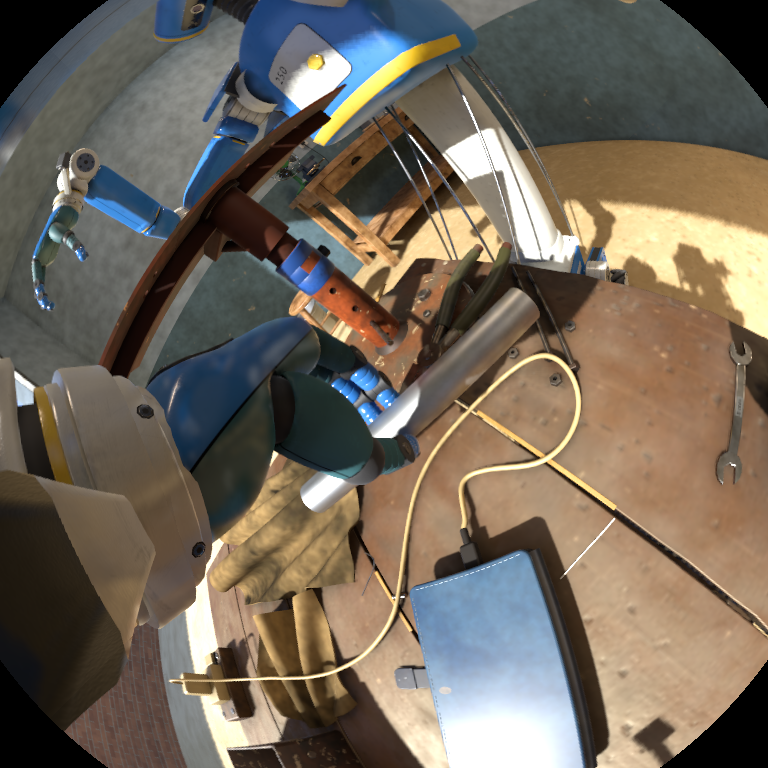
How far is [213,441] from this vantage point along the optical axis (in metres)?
0.054

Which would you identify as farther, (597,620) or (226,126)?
(226,126)

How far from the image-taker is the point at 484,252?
137.4 centimetres

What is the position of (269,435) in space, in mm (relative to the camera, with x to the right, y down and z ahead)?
(-31, 14, 73)

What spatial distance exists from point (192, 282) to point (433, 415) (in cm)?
242.2

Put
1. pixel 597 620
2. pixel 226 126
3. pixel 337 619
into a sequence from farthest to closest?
pixel 226 126
pixel 337 619
pixel 597 620

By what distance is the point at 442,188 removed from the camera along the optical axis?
222.8 cm

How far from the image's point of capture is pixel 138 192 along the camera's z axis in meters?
0.318

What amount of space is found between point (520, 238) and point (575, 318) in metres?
0.596

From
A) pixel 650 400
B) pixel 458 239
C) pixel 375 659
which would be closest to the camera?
pixel 650 400

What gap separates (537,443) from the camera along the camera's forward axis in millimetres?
162

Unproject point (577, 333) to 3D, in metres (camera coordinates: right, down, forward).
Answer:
(0.141, -0.037, 0.172)

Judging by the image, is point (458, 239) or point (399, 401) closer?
point (399, 401)

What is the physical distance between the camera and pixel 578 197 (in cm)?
104.2

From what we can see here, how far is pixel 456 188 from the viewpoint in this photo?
202.9 centimetres

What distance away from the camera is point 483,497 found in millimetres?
170

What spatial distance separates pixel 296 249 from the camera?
0.212 m

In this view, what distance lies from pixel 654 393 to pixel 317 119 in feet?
1.202

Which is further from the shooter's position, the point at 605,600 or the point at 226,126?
the point at 226,126

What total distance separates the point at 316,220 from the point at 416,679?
8.189 feet

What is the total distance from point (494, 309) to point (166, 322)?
252.7cm

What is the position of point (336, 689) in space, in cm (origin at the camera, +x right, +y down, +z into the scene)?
(-3.9, 25.1, 13.4)
